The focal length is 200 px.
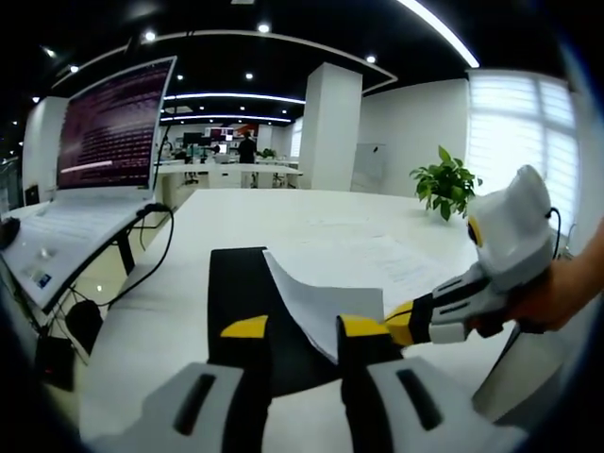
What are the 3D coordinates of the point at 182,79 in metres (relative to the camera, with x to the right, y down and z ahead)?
(-2.616, -3.162, 2.800)

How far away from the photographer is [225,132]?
14.530 feet

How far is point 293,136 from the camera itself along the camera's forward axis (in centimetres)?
617.3

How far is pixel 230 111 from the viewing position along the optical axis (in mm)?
5617

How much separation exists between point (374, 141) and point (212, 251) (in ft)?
12.681

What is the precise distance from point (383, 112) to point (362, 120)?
0.642m

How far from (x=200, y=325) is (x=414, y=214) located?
1027 millimetres

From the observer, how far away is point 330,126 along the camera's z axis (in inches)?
106.77

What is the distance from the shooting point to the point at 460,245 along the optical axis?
0.549 m

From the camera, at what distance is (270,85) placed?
13.152 ft

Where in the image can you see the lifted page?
(315, 296)

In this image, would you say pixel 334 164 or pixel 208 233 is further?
pixel 334 164

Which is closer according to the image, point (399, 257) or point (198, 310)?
point (198, 310)

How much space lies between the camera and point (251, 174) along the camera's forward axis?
4.784 metres

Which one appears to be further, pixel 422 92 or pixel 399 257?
pixel 422 92

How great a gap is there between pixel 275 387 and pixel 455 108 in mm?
3240

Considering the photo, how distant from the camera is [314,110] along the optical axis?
2.718 m

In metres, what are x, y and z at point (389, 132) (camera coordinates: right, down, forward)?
(1.553, -1.694, 3.081)
